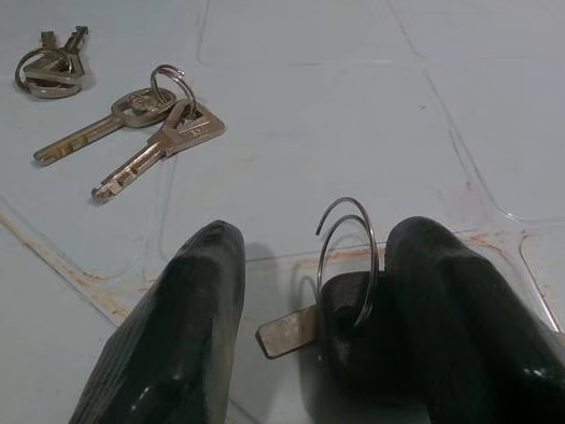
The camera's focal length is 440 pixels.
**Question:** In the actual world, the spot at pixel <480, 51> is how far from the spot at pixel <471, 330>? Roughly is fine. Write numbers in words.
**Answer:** Two hundred fifteen millimetres.

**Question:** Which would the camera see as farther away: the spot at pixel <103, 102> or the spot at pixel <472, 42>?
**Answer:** The spot at pixel <472, 42>.

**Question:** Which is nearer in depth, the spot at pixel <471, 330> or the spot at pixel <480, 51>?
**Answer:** The spot at pixel <471, 330>.

